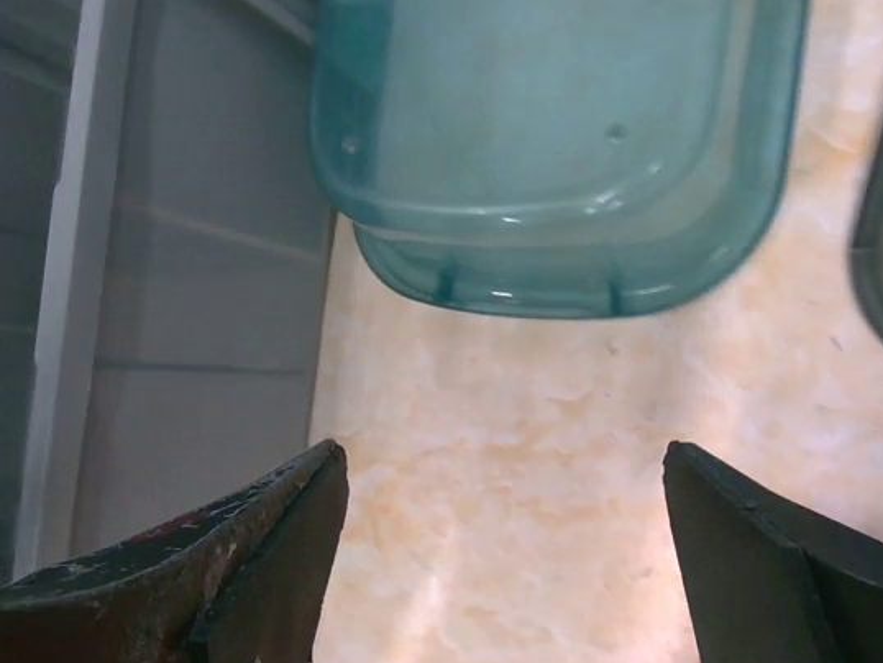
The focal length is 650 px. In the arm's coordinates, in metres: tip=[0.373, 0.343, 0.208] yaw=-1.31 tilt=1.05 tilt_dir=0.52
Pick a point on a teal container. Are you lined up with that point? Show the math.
Teal container: at (545, 143)
Where the gripper would land if it went straight down: (661, 452)
Gap right in the picture ≈ -0.058 m
Gap up in the picture ≈ 0.168 m
Picture right, in the arm's axes = (cos(yaw), sin(yaw)) = (cos(-1.31), sin(-1.31)) = (0.258, -0.966)
Picture up, in the arm's axes = (-sin(yaw), cos(yaw)) = (0.966, 0.258)
Move = gap right × picture right + gap up × picture up = -0.058 × (0.258, -0.966) + 0.168 × (0.966, 0.258) = (0.147, 0.099) m
Target = tip + move = (0.373, 0.343) + (0.147, 0.099) = (0.520, 0.442) m
Distance to move = √(0.147² + 0.099²) = 0.177 m
Lined up (within 0.02 m)? 0.177 ≥ 0.02, so no
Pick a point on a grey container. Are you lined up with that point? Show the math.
Grey container: at (173, 335)
Where the gripper would land if it went straight down: (661, 452)
Gap right in the picture ≈ -0.202 m
Gap up in the picture ≈ 0.052 m
Picture right, in the arm's axes = (cos(yaw), sin(yaw)) = (cos(-1.31), sin(-1.31)) = (0.258, -0.966)
Picture up, in the arm's axes = (-sin(yaw), cos(yaw)) = (0.966, 0.258)
Move = gap right × picture right + gap up × picture up = -0.202 × (0.258, -0.966) + 0.052 × (0.966, 0.258) = (-0.002, 0.209) m
Target = tip + move = (0.373, 0.343) + (-0.002, 0.209) = (0.371, 0.552) m
Distance to move = √((-0.002)² + 0.209²) = 0.209 m
Lined up (within 0.02 m)? 0.209 ≥ 0.02, so no
